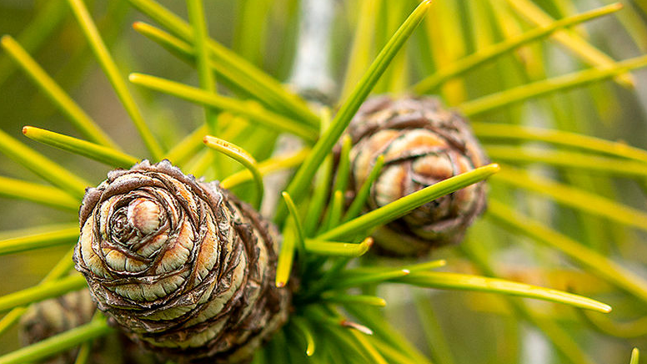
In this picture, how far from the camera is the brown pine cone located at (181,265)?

9.9 centimeters

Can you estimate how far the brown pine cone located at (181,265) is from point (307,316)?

3.1 centimeters

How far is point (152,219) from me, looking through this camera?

9.6 centimeters

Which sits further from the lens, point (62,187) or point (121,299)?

Point (62,187)

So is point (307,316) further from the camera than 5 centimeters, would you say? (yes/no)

Yes

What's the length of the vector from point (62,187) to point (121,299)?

2.8 centimeters

